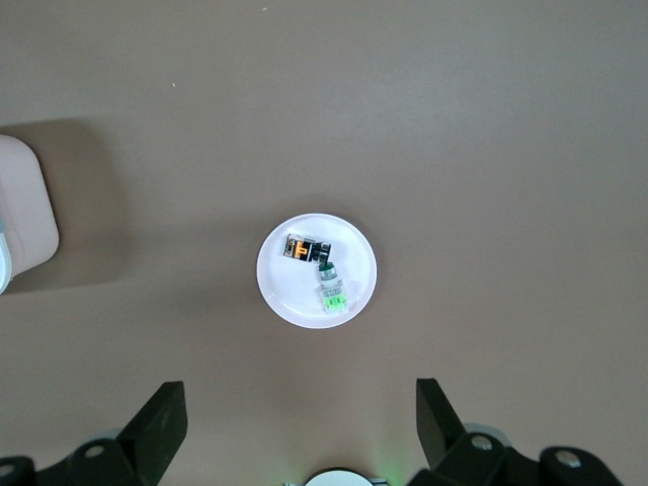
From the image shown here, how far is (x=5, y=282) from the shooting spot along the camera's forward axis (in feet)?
1.59

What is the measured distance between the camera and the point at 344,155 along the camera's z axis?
0.58 m

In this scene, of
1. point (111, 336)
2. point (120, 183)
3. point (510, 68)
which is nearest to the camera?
point (510, 68)

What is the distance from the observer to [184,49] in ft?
1.81

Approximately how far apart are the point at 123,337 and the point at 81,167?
0.28m

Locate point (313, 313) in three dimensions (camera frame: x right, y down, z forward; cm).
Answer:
(-2.1, 11.0, 62.9)

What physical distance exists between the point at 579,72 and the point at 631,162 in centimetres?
15.4

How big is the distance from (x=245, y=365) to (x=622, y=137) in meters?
0.68

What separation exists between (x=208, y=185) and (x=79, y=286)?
27.8 centimetres

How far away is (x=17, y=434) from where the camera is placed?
27.84 inches

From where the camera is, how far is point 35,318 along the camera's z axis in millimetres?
654

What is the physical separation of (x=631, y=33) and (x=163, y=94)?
0.66 metres

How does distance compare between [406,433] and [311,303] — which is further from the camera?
[406,433]

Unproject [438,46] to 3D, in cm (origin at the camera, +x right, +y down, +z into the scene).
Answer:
(15.6, -27.6, 54.0)

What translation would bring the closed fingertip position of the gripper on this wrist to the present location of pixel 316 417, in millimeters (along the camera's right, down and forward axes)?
(-6, 242, 516)

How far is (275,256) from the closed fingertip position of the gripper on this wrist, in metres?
0.45

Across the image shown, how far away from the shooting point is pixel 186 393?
67.7 cm

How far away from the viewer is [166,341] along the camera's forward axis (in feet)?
2.15

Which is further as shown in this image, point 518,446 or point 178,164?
point 518,446

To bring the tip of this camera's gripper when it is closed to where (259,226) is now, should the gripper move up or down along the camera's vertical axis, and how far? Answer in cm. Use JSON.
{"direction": "up", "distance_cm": 8.8}

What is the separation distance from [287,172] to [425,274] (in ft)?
0.87

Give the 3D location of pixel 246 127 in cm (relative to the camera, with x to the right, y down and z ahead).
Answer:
(-11.7, -17.2, 57.3)

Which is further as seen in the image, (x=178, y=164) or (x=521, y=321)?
(x=521, y=321)

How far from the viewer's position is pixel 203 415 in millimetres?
686

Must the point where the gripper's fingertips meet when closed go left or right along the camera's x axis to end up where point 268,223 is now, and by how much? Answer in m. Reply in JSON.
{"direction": "left", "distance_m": 0.078}

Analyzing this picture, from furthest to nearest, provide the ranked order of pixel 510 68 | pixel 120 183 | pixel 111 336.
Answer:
pixel 111 336, pixel 120 183, pixel 510 68

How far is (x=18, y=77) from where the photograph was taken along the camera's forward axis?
56.6 centimetres
